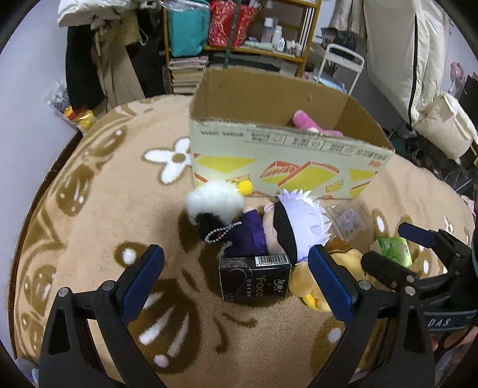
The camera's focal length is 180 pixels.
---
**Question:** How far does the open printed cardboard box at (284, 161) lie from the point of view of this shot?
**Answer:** ~18 centimetres

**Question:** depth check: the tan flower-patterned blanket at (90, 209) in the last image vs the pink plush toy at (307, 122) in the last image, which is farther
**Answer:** the pink plush toy

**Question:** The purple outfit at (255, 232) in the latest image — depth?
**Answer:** ~18 centimetres

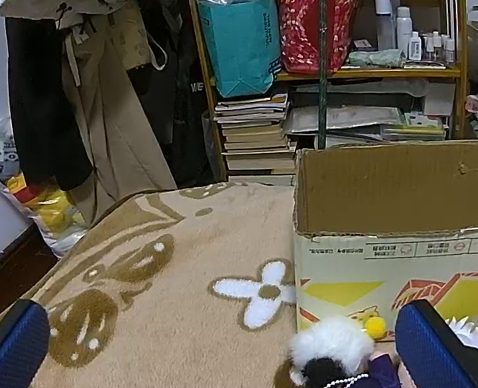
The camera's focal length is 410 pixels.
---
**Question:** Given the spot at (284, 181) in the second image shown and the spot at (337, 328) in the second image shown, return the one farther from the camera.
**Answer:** the spot at (284, 181) in the second image shown

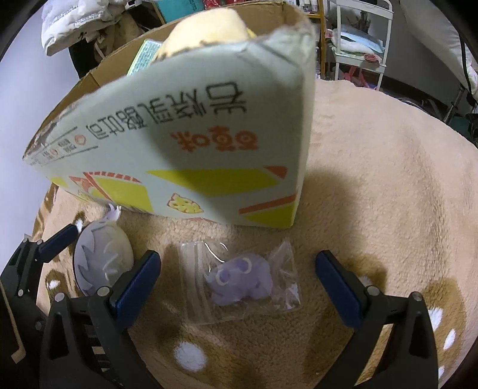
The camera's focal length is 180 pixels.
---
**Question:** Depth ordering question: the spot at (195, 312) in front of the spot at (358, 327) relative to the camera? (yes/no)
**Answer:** no

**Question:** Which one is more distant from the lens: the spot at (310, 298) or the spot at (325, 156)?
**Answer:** the spot at (325, 156)

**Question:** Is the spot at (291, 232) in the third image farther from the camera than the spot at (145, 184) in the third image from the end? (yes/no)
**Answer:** no

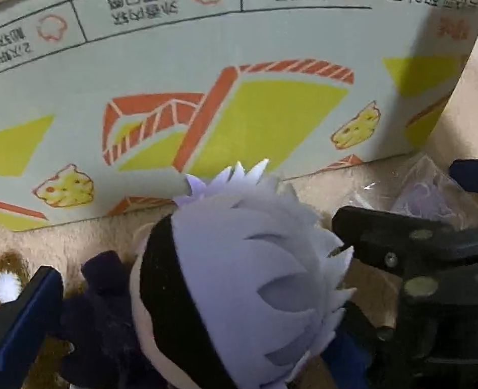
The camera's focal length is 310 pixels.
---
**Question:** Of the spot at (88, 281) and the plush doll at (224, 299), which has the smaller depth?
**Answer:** the plush doll at (224, 299)

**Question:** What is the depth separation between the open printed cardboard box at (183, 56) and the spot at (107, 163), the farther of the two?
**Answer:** ~3 centimetres

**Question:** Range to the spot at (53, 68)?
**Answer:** ~7 centimetres

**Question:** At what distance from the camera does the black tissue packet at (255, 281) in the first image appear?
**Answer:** ~15 centimetres

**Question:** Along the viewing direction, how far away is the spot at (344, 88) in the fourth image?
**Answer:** ~10 centimetres

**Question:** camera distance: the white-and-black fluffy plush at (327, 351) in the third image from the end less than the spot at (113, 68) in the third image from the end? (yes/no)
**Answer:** yes

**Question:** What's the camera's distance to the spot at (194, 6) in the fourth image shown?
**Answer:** ~7 centimetres

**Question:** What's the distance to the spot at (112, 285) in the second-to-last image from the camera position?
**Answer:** ~9 centimetres

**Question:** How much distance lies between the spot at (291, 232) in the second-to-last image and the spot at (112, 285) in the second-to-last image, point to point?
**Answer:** ~12 centimetres

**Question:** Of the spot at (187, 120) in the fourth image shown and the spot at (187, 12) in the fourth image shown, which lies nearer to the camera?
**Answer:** the spot at (187, 12) in the fourth image shown

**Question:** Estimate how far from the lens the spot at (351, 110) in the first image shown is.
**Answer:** ~24 centimetres

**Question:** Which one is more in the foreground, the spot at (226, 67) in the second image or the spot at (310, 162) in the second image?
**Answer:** the spot at (310, 162) in the second image

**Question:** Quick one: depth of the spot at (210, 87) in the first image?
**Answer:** ~23 centimetres

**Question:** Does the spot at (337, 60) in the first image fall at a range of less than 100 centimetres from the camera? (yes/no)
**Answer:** yes

